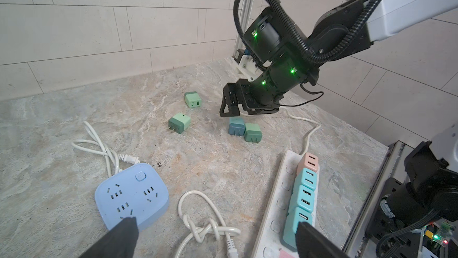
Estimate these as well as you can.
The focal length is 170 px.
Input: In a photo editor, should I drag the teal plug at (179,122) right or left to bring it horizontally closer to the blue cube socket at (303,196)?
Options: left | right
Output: right
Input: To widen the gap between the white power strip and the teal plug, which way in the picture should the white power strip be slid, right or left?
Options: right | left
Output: right
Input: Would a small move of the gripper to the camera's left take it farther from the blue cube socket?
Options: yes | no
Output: yes
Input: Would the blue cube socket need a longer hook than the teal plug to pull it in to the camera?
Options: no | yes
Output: no
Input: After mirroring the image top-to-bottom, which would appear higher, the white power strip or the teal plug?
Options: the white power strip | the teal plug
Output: the white power strip
